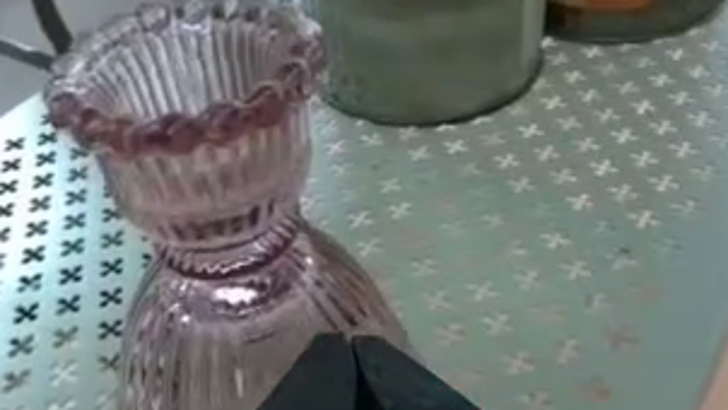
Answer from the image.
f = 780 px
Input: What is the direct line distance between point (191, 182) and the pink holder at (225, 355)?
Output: 3.3 centimetres
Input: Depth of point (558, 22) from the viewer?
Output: 27.4 centimetres
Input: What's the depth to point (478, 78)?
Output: 23.9 centimetres
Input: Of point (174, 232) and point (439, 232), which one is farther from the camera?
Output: Point (439, 232)
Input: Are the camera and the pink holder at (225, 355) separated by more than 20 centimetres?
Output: No
